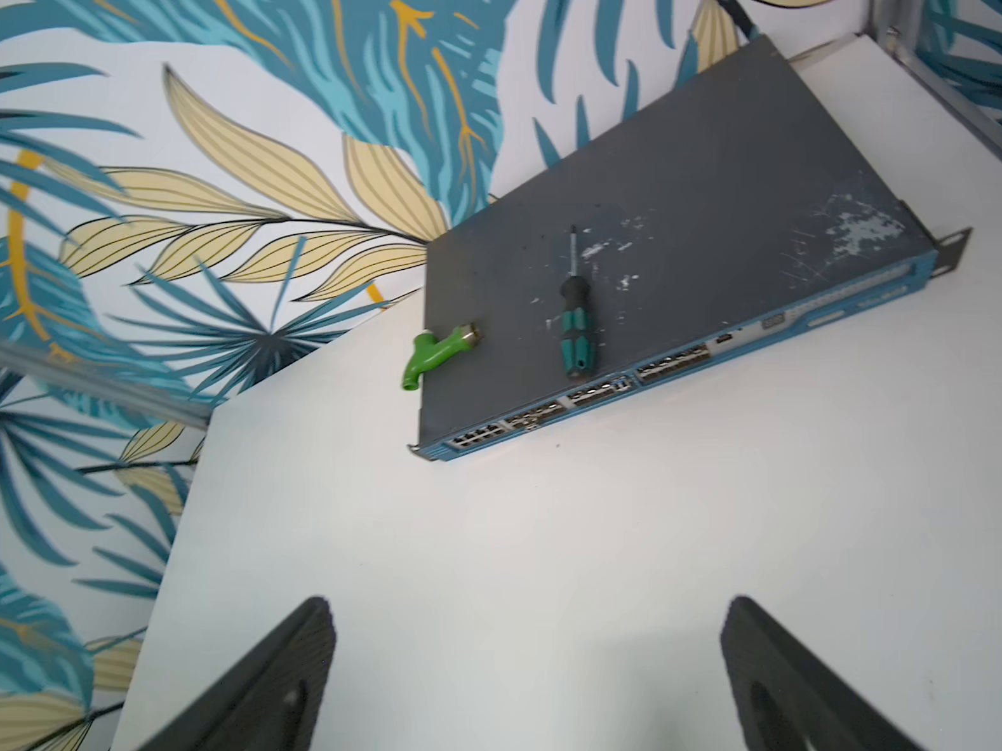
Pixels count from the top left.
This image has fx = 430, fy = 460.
Give me a length estimate for the dark network switch near (685, 264). I need it in cm. Digits only.
Answer:
44.0
Depth to the dark network switch near (685, 264), please. I need it in cm. Digits only.
Answer:
36.9
The green fitting near (437, 350) from the green-handled screwdriver near (575, 331), distance (cm)? Digits only.
Answer:
17.0
Depth-wise, which is further back, the green-handled screwdriver near (575, 331) or the green fitting near (437, 350)?
Answer:
green fitting
